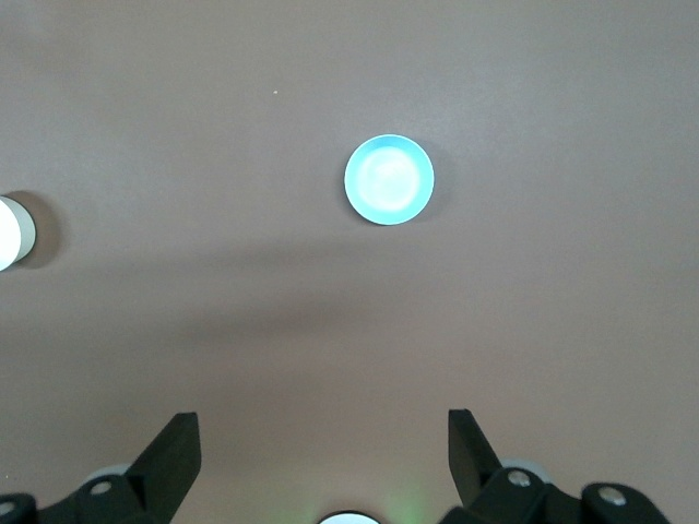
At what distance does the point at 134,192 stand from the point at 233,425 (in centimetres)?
40.2

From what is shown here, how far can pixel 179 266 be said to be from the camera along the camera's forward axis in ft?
2.124

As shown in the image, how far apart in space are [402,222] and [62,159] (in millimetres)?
511

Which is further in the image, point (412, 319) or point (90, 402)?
point (90, 402)

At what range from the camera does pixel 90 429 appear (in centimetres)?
71.0

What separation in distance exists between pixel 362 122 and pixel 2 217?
50.9cm

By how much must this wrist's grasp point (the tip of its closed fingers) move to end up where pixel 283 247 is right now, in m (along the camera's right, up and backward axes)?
(-0.092, 0.084, -0.471)

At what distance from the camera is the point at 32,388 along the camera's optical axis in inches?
27.50

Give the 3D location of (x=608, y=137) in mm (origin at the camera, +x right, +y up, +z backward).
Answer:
(357, 176, -583)

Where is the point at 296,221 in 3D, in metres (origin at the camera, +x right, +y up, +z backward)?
(-0.082, 0.063, -0.626)

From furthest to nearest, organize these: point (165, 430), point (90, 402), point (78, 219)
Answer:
point (90, 402)
point (78, 219)
point (165, 430)

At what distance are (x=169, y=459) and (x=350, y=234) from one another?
0.515 m

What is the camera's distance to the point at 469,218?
615mm

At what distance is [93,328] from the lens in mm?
673

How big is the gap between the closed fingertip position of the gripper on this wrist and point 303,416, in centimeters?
56.4

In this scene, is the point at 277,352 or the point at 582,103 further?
the point at 277,352

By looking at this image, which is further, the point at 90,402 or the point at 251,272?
the point at 90,402

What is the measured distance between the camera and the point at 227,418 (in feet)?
2.287

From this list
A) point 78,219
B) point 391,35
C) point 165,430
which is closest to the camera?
point 165,430

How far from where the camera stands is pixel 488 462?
4.50 inches

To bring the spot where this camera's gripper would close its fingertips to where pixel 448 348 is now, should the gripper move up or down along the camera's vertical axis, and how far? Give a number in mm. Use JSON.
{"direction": "down", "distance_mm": 73}

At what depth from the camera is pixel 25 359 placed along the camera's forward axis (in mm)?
689

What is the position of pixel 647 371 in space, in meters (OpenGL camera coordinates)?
(0.458, -0.168, -0.650)

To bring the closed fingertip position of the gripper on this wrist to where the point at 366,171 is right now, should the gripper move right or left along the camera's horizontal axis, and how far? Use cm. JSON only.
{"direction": "right", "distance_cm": 3.1}

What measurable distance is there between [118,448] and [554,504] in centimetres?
80.3

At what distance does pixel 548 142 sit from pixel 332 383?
48.3cm

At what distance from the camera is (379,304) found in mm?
646
